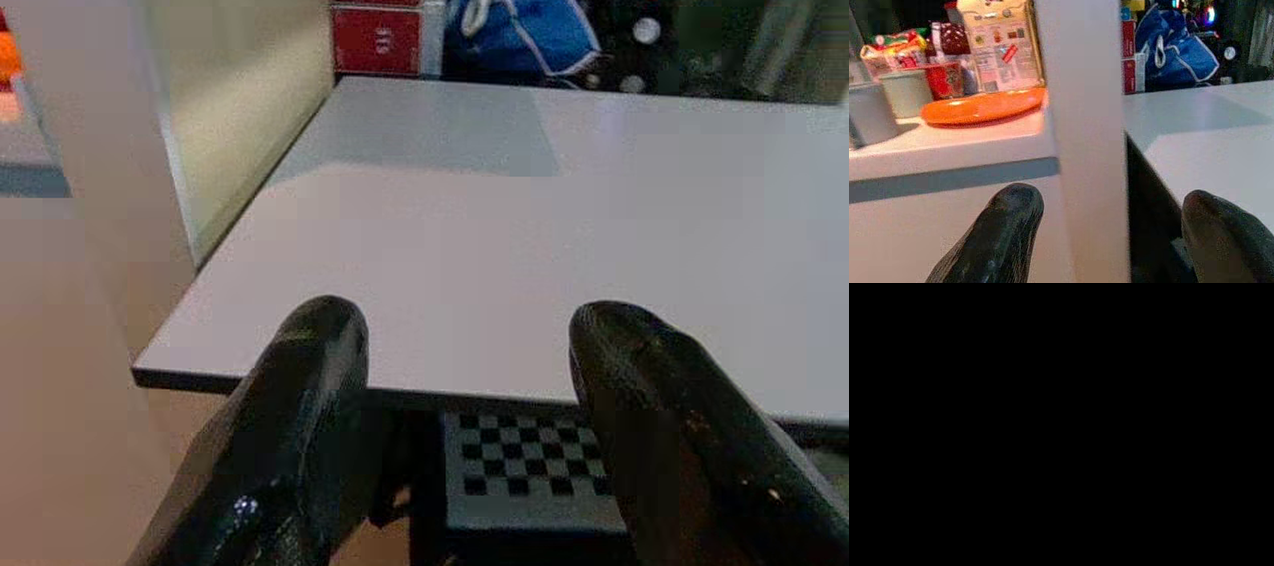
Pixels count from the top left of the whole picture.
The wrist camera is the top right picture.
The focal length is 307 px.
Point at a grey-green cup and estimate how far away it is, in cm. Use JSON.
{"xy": [906, 90], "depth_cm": 55.3}
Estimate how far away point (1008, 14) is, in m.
0.619
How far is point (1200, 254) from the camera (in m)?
0.091
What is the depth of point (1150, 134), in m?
0.578
